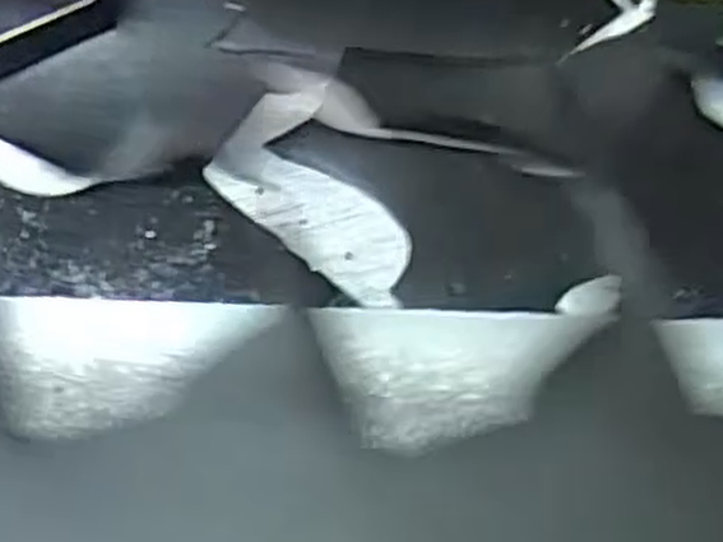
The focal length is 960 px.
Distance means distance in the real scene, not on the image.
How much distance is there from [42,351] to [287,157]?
0.12 meters

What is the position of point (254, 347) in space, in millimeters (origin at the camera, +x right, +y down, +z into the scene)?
(-36, 26, 319)

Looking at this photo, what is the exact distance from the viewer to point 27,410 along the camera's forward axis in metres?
0.31

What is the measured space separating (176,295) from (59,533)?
10.0 cm

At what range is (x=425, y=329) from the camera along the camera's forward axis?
32.8 centimetres

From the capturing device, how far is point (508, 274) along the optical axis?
0.36m

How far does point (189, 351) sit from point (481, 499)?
0.350 ft

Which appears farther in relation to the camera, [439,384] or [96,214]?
[96,214]

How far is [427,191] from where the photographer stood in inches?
14.57

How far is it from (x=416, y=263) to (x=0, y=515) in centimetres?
17.1

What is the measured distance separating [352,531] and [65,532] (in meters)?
0.09

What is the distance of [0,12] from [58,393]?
162 millimetres

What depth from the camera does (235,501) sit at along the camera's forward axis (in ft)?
1.01

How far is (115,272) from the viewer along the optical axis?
36.1 centimetres

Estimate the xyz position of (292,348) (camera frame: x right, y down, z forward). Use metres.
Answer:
(-0.023, 0.026, 0.321)

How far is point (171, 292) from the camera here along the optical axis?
36.0 centimetres

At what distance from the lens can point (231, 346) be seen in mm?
319

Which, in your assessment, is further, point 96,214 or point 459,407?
point 96,214

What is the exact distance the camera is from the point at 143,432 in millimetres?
310

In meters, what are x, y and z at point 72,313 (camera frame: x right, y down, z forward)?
(-0.098, 0.014, 0.318)
